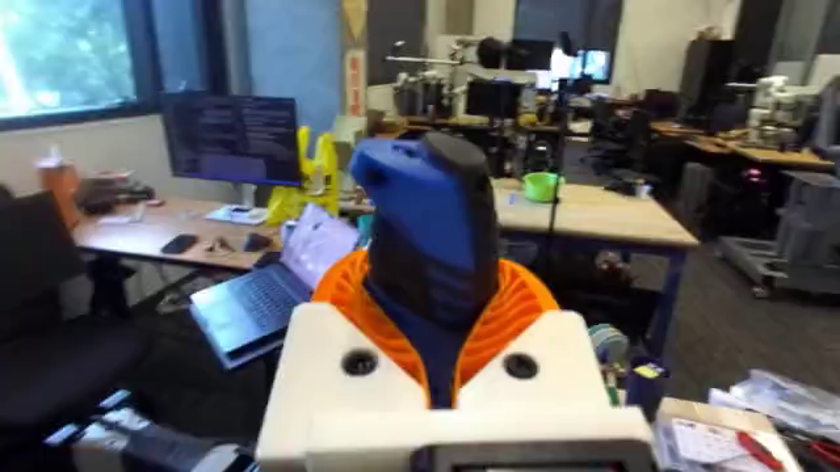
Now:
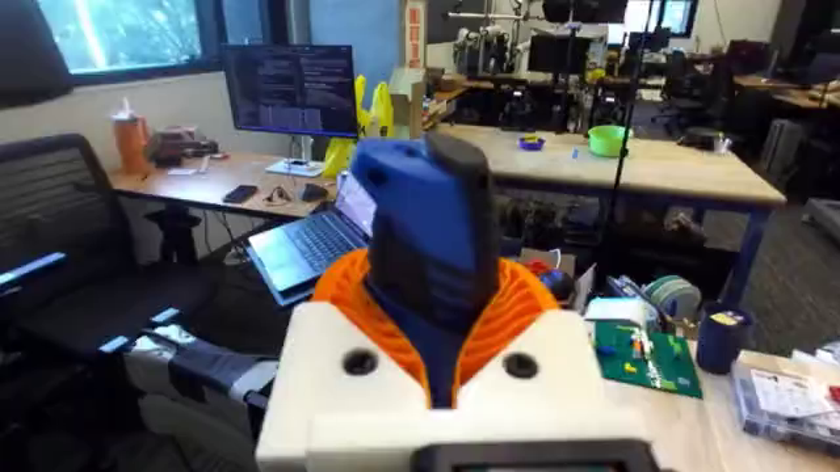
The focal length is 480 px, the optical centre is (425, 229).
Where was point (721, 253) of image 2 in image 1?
[646, 293]
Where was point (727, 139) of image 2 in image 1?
[647, 185]
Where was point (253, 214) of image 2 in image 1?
[194, 266]
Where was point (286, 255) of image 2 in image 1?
[232, 312]
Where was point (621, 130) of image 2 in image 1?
[553, 177]
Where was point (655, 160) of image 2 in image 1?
[584, 206]
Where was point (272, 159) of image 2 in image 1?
[212, 206]
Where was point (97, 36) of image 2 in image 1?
[22, 79]
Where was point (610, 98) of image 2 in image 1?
[542, 147]
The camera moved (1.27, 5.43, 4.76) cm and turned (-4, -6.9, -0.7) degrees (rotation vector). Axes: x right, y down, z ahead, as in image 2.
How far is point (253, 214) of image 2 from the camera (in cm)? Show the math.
Same point in image 1: (194, 266)
Lens distortion: small
Corrected for the turn = (194, 266) rotated by (4, 6.9, 0.7) degrees = (262, 229)
Disparity in y = 229 - 214 = 15 px
Pixels from centre = 229 - 229 = 0 px
Depth = (focal length * move down - pixels from centre * move ahead) / disparity = (480 * 5.43 - 0 * 4.76) / 15 = (2606.4 - 0) / 15 = 2606.4 / 15 = 173.8 cm
